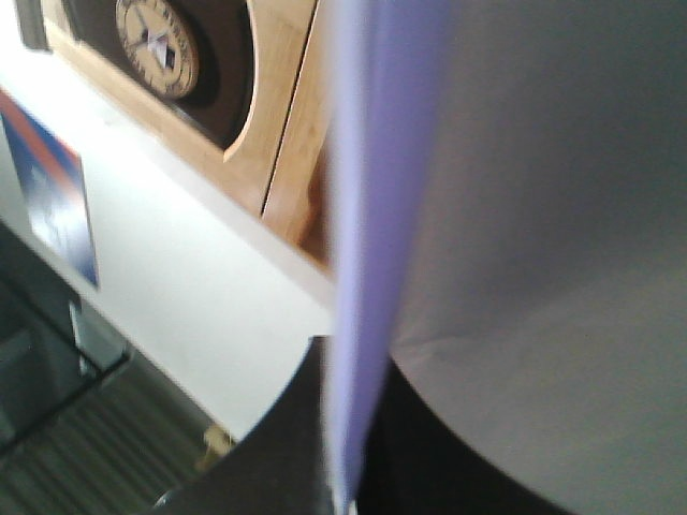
What's the length of the vector from point (x=481, y=363) to point (x=303, y=421), in mm? -> Approximately 524 millimetres.
How far does point (x=535, y=325) sit from point (x=330, y=75), in mm? -> Approximately 415 millimetres.
Along the viewing direction, how far away is point (x=421, y=172), in mm? -> Approximately 435 millimetres.
Is it point (x=296, y=484) or point (x=390, y=151) that's farther from the camera? -> Point (x=390, y=151).
Depth estimate for point (x=330, y=75), please. Use mm. -> Approximately 705 millimetres.
Can you see whether point (x=481, y=363) or point (x=303, y=421) is farther from the camera? -> Point (x=481, y=363).
